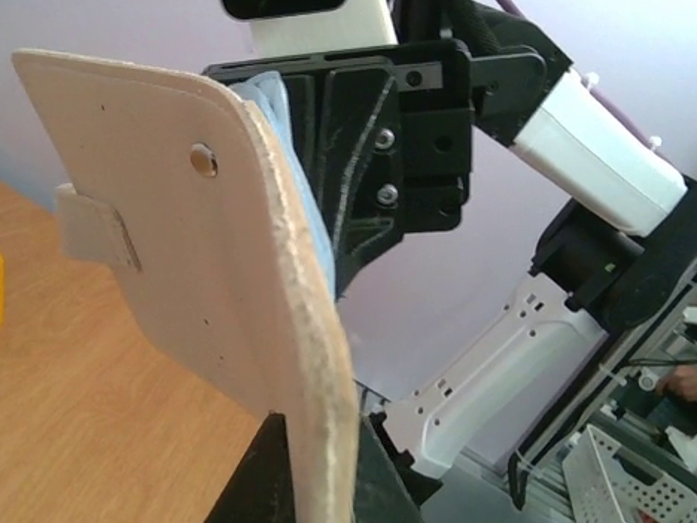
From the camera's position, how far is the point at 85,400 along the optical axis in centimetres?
56.7

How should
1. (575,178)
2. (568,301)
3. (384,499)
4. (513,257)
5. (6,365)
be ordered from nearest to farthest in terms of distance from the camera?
1. (384,499)
2. (575,178)
3. (568,301)
4. (6,365)
5. (513,257)

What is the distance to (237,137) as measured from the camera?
97 mm

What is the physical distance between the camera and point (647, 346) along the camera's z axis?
2.567 feet

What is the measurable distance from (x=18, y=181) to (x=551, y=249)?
0.752m

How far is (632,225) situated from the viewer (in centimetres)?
42.9

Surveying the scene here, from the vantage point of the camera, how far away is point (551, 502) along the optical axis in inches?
34.89

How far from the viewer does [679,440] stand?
134.9 cm

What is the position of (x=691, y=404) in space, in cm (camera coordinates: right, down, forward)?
(80.0, 33.2, 141.9)

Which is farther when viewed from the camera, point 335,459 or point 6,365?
point 6,365

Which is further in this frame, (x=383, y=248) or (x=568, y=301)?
(x=568, y=301)

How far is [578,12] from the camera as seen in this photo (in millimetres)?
689

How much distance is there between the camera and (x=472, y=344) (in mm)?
517

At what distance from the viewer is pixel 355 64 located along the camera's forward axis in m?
0.180

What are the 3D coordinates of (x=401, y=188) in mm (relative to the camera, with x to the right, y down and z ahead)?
(18, -26, 207)

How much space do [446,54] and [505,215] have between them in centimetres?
59.9

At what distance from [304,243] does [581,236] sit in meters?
0.428

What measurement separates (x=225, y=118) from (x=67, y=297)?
66.5 cm

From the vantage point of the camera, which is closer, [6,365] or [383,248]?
[383,248]

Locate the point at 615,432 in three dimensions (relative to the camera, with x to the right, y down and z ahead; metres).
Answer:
(0.537, 0.344, 1.219)

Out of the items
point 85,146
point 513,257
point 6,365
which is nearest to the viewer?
point 85,146

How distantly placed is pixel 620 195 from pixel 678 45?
0.404 metres

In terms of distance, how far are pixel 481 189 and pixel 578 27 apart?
0.222 meters
